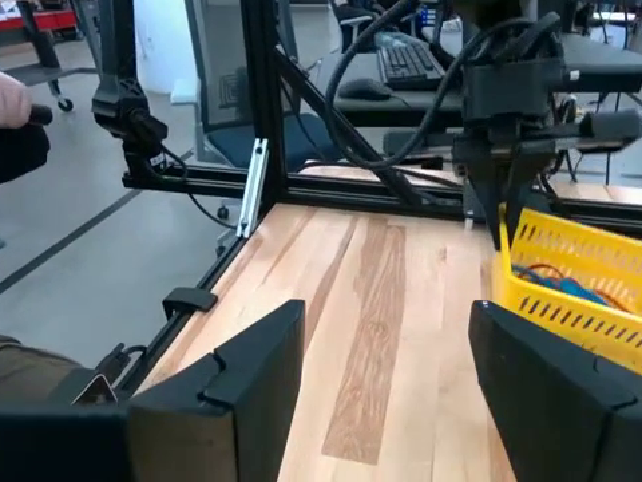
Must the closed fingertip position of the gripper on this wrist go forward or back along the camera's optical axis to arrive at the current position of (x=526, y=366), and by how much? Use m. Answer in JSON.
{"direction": "back", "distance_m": 0.033}

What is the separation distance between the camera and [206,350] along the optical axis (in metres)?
0.452

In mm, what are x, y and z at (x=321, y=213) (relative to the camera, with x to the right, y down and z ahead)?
(2, -43, 687)

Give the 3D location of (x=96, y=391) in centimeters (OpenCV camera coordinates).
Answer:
(-18.3, 12.4, 36.4)

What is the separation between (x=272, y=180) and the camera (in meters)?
0.697

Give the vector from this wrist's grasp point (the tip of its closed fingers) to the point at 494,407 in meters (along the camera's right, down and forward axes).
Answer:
(0.020, 0.016, -0.019)

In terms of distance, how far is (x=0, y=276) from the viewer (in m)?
1.995

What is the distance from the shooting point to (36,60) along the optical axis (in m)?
3.895

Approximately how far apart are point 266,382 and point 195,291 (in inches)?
18.48

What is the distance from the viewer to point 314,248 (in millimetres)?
606

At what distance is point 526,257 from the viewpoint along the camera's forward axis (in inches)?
16.49

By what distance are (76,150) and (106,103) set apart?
119.31 inches

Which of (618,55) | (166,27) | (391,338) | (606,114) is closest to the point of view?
(606,114)

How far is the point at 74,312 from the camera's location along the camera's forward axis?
1767 mm

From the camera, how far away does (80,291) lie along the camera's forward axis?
1884mm

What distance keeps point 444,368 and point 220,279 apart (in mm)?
293

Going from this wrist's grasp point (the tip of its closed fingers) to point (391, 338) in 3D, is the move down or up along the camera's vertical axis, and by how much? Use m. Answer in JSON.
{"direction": "down", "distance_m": 0.083}

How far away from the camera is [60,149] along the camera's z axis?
10.853 ft

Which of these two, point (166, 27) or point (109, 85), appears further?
point (166, 27)

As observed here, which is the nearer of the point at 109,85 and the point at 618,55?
the point at 109,85

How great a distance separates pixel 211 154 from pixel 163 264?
559 mm

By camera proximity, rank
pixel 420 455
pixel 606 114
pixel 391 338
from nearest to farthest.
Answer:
pixel 606 114 < pixel 420 455 < pixel 391 338

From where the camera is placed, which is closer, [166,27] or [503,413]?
[503,413]

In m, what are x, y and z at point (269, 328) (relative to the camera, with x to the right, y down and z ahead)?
(-0.010, 0.017, 0.087)

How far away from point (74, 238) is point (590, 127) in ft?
7.932

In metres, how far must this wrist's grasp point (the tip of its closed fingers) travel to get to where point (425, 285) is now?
0.435

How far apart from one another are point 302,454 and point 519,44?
35.4 cm
